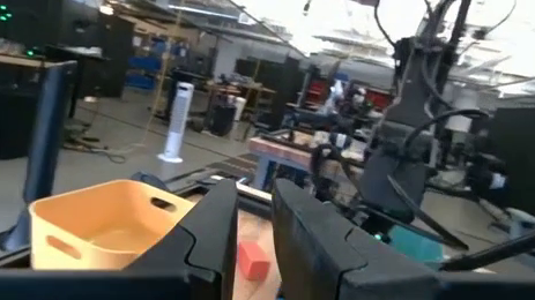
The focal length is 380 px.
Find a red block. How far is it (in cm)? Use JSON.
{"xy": [252, 260], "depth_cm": 52.7}
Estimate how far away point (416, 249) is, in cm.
64.5
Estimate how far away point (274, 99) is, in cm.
543.5
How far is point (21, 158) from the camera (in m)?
3.246
